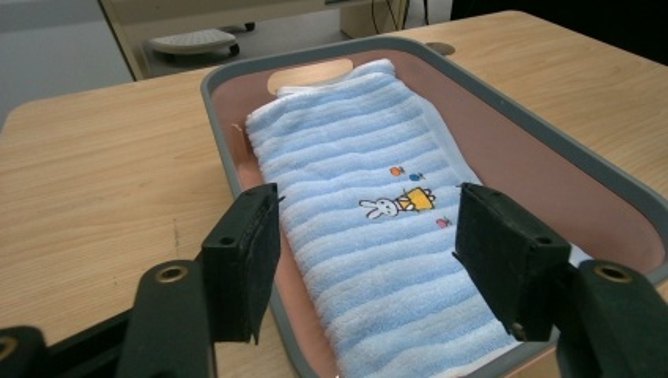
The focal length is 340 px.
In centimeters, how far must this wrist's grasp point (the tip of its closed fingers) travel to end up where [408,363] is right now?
10.8

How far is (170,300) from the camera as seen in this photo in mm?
60

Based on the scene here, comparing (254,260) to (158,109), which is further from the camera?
(158,109)

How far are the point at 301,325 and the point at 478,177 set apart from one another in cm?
17.7

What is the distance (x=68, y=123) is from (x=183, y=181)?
0.599 feet

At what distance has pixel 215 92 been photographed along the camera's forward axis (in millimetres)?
267

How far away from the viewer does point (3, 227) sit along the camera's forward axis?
0.27 meters

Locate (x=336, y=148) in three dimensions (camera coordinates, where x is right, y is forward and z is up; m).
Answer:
(0.002, 0.289, 0.034)

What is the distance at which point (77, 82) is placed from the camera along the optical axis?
117.7 cm

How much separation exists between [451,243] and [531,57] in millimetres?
398

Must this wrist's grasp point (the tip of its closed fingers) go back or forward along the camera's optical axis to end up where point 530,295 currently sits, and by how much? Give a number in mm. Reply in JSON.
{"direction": "back", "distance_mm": 41}

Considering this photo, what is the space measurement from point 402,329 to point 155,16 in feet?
4.56

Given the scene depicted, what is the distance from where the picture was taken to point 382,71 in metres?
0.32

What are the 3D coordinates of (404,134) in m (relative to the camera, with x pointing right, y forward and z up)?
(0.060, 0.297, 0.047)

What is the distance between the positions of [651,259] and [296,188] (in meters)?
0.21

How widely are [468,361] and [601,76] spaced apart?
0.46 m

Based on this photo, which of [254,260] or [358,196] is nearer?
[254,260]

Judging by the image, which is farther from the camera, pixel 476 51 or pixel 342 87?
pixel 476 51

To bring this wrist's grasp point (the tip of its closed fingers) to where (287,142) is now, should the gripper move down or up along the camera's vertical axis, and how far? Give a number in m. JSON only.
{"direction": "up", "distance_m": 0.047}

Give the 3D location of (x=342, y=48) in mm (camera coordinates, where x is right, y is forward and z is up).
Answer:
(7, 305, 126)

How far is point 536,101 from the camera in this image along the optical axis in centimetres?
40.3

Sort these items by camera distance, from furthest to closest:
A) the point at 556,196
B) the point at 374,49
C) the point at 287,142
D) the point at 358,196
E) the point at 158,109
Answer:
1. the point at 158,109
2. the point at 374,49
3. the point at 287,142
4. the point at 358,196
5. the point at 556,196

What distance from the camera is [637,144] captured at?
1.130 ft

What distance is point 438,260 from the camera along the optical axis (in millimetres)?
222

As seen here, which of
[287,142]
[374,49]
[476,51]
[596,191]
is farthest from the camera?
[476,51]

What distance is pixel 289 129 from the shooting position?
0.29 m

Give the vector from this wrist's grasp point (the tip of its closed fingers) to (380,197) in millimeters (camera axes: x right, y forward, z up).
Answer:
(26, 148, 1)
